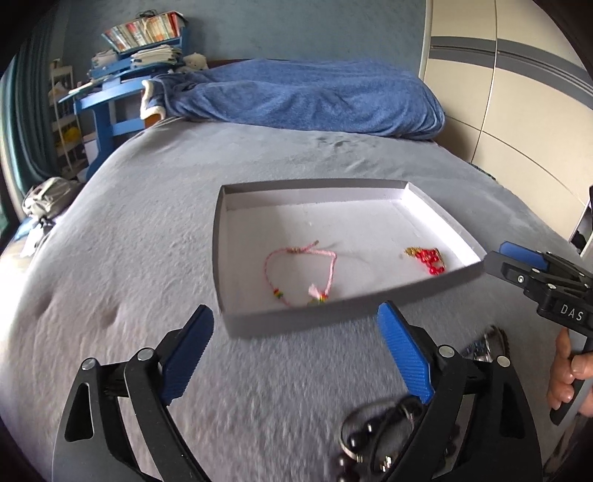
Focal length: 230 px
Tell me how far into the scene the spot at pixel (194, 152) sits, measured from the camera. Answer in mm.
~474 mm.
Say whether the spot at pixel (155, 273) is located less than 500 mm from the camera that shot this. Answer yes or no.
Yes.
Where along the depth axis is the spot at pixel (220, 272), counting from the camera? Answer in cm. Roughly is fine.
~17 cm.
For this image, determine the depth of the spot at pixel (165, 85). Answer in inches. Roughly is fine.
~25 in.
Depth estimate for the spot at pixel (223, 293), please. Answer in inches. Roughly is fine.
~6 in.
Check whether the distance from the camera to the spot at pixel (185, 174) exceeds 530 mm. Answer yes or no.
No.
